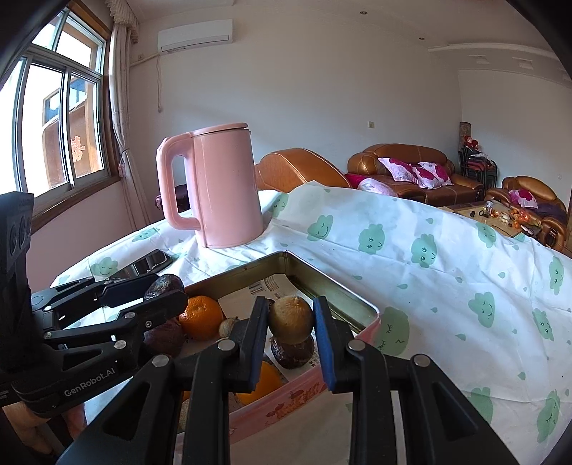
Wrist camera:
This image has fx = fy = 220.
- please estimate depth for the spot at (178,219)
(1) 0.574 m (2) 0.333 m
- 2
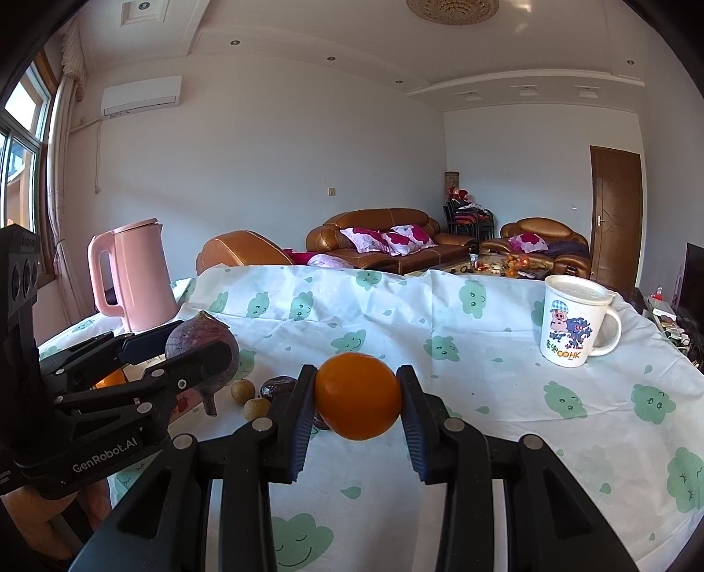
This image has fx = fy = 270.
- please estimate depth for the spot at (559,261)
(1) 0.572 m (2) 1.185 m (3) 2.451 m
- 3
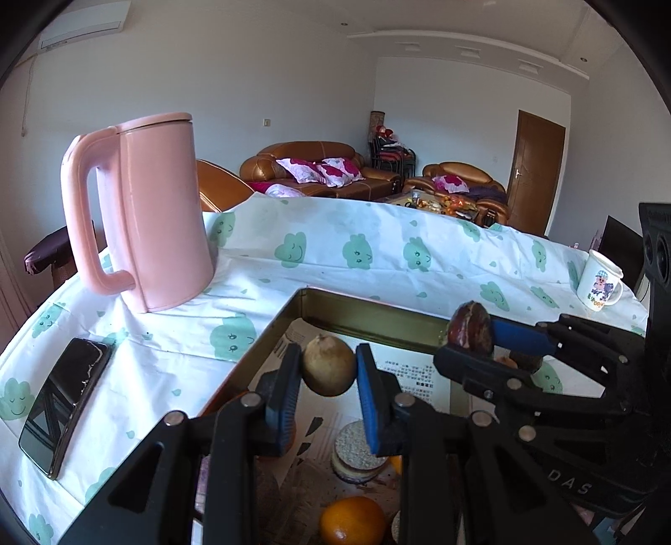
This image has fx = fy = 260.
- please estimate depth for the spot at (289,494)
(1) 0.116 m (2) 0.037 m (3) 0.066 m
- 1
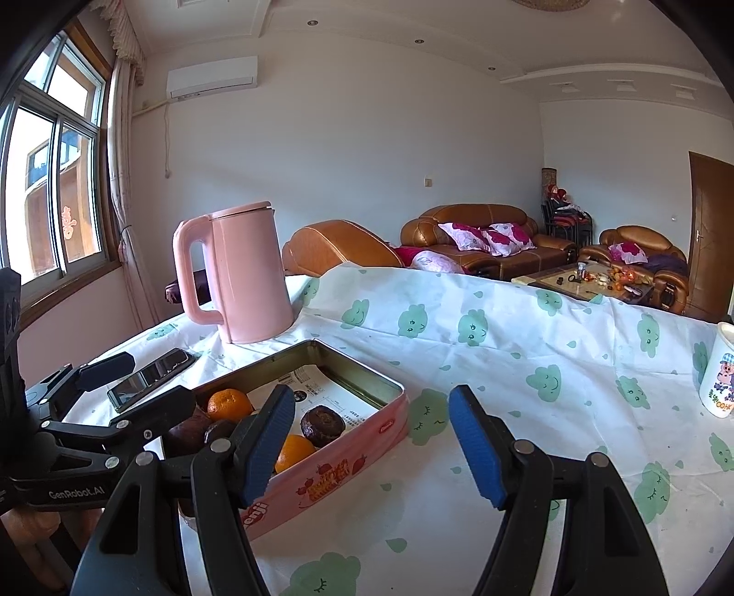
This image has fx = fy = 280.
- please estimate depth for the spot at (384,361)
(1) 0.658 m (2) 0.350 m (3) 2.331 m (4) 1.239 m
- 2
